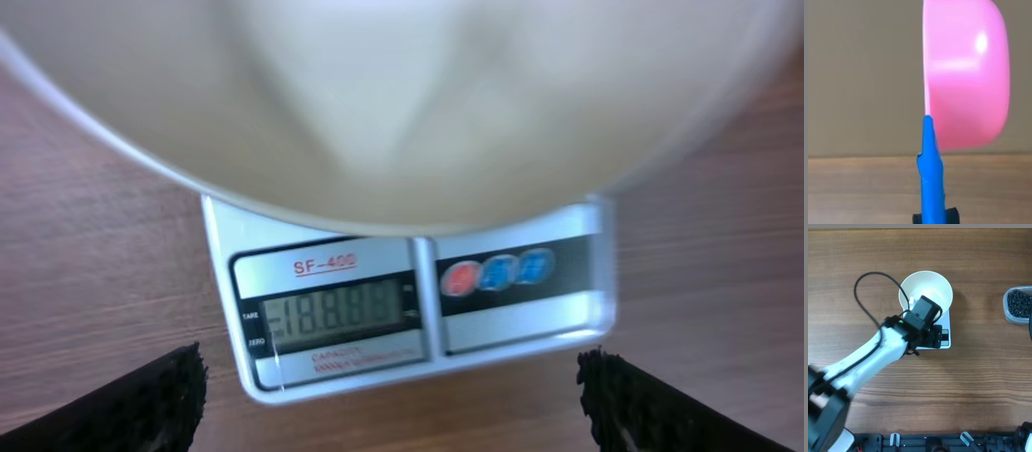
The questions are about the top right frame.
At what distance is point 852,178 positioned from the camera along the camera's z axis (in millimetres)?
747

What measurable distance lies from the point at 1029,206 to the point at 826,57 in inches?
16.35

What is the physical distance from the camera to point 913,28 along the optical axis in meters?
0.552

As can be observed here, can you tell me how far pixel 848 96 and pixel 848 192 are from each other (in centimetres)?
18.9

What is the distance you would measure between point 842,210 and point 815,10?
358 mm

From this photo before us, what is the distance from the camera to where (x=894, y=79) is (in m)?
0.626

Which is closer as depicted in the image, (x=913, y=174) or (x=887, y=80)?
(x=887, y=80)

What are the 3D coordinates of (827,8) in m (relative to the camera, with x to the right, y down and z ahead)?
(-0.138, -0.156, 0.565)

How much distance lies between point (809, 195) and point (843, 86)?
242mm

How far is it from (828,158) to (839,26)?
1.106 ft

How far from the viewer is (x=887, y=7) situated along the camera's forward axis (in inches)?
21.17

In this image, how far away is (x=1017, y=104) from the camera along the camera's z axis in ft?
1.958

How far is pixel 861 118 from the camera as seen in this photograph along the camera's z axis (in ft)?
2.334

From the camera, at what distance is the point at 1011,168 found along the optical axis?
64.5 cm

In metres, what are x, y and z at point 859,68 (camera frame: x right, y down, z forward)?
(-0.101, -0.073, 0.630)

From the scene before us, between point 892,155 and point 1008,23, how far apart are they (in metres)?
0.378

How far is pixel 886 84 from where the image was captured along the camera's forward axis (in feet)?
2.094

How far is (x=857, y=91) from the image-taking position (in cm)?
66.5

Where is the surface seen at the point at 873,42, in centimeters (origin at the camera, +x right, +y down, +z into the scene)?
(-7.3, -10.9, 58.6)
